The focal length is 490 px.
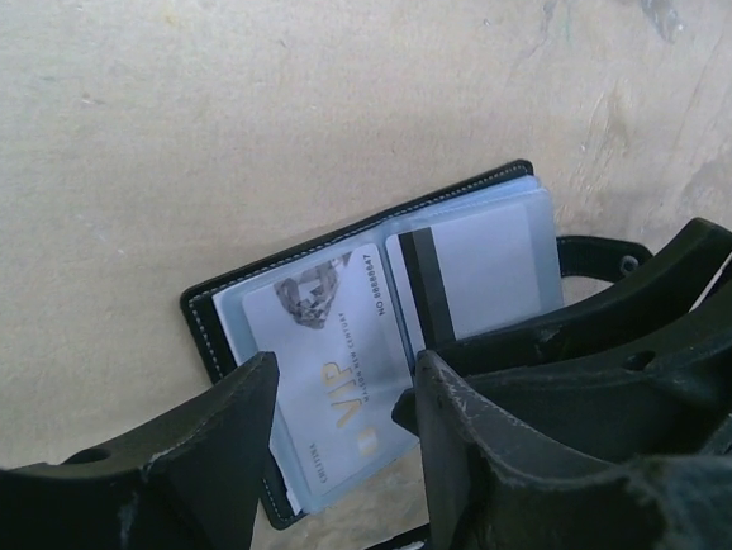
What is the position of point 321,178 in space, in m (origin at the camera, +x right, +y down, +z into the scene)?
(-0.016, -0.035, 0.179)

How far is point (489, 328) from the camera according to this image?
0.654 ft

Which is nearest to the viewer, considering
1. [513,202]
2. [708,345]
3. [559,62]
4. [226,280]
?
[708,345]

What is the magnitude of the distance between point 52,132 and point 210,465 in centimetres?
11.1

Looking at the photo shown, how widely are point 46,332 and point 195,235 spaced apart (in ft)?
0.17

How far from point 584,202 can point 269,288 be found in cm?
17.0

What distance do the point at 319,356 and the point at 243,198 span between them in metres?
0.06

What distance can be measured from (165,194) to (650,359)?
153 millimetres

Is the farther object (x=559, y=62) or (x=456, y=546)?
(x=559, y=62)

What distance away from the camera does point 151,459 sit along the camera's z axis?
0.07 m

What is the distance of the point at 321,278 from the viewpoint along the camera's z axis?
173 mm

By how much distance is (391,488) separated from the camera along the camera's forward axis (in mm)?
220

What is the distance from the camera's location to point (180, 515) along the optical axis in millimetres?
69

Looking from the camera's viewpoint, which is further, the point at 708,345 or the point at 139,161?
the point at 139,161

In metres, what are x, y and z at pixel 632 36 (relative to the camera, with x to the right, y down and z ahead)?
(0.134, -0.120, 0.244)

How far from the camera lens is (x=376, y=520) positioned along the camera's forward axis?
21.8 centimetres

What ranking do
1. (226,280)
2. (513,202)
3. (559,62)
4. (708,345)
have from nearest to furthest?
(708,345)
(226,280)
(513,202)
(559,62)

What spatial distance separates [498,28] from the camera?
0.20 meters

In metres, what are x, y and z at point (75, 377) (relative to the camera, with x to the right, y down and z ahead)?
(-0.090, 0.032, 0.152)

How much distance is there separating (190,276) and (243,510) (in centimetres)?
8.4

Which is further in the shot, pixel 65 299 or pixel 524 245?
pixel 524 245

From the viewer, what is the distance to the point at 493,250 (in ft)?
0.64

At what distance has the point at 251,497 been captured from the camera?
4.43 inches
